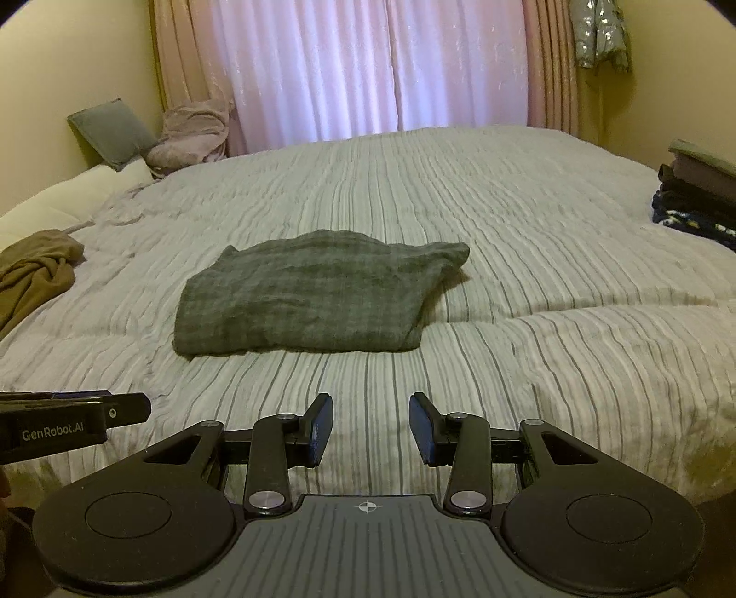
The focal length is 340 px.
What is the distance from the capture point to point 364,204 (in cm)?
62.3

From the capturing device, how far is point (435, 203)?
1.941 feet

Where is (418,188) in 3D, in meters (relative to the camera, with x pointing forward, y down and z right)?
(0.671, -0.287, 0.114)

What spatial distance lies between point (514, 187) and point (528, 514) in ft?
2.360

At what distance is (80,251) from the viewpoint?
564 mm

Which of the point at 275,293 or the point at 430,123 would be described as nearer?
the point at 275,293

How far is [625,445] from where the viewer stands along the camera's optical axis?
165 millimetres

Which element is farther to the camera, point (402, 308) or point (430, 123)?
point (430, 123)

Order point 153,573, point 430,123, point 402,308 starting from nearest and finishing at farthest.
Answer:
point 153,573 → point 402,308 → point 430,123

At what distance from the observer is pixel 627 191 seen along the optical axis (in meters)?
0.589

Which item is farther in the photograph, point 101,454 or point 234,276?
point 234,276

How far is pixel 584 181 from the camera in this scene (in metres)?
0.644

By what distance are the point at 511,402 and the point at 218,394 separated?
21.0cm

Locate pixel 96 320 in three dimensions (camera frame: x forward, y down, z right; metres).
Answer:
(0.391, -0.008, -0.389)

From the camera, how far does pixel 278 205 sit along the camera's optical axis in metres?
0.699

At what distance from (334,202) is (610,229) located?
1.688ft

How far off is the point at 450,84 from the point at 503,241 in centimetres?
185.4

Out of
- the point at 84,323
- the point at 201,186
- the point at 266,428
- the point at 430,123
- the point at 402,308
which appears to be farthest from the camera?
the point at 430,123

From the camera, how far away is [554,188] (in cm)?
61.2

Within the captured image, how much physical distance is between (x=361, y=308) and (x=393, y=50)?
2072 mm

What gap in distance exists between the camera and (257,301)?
1.037 ft

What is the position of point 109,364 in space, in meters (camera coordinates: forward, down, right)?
(0.306, 0.042, -0.283)

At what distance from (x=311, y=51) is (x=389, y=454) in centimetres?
224.9
